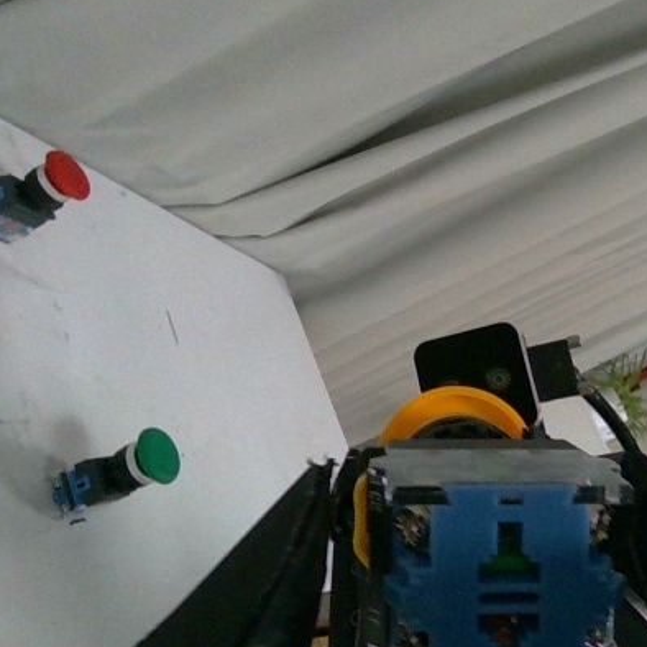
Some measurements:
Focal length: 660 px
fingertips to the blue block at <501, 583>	0.7 in
